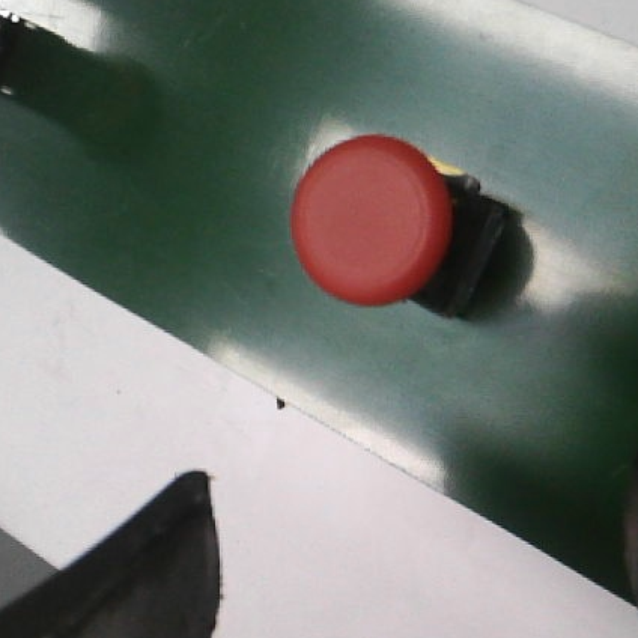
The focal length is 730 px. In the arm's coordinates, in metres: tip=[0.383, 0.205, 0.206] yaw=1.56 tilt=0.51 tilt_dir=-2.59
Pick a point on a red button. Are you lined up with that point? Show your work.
Red button: pixel (370, 203)
Where the gripper would land: (531, 444)
Gap right in the picture ≈ -0.025 m
Gap up in the picture ≈ 0.063 m
Picture right, in the arm's axes = (cos(yaw), sin(yaw)) = (cos(1.56), sin(1.56)) = (0.011, 1.000)
Picture up, in the arm's axes = (-sin(yaw), cos(yaw)) = (-1.000, 0.011)
Move = gap right * picture right + gap up * picture up = -0.025 * (0.011, 1.000) + 0.063 * (-1.000, 0.011) = (-0.063, -0.024) m
Goal = tip + move = (0.383, 0.205) + (-0.063, -0.024) = (0.320, 0.181) m
Length of the move = sqrt((-0.063)^2 + (-0.024)^2) = 0.067 m
Lined up (within 0.02 m)? 0.067 >= 0.02, so no
